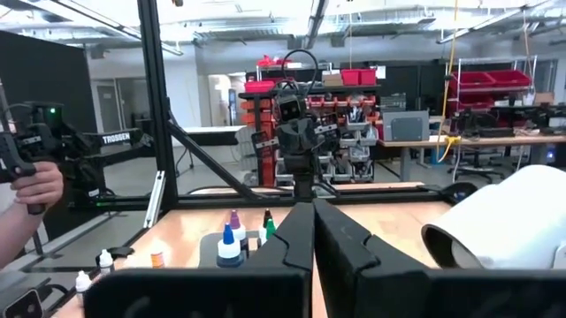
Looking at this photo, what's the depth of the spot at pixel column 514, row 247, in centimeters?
28.4 centimeters.

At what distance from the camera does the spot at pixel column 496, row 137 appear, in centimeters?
235.2 centimeters.

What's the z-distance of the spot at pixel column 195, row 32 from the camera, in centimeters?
458.9 centimeters.

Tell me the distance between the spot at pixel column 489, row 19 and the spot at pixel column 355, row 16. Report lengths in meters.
2.013 meters.

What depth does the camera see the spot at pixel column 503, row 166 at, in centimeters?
363.3 centimeters.

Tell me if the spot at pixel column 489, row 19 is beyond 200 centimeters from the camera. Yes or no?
Yes.

